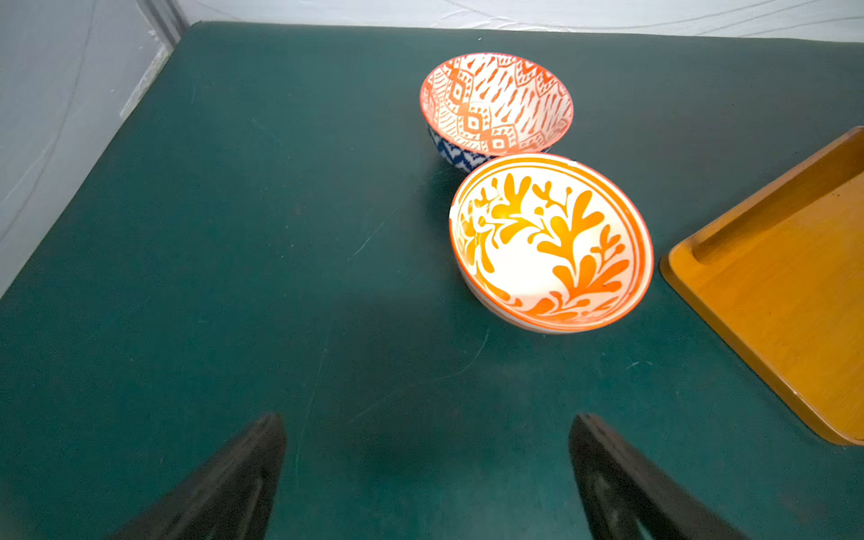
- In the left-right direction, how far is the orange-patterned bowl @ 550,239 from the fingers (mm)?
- Roughly 89 millimetres right for the orange-patterned bowl @ 550,239.
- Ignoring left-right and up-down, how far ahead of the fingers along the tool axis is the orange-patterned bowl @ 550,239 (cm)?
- Roughly 13.9 centimetres ahead of the tips.
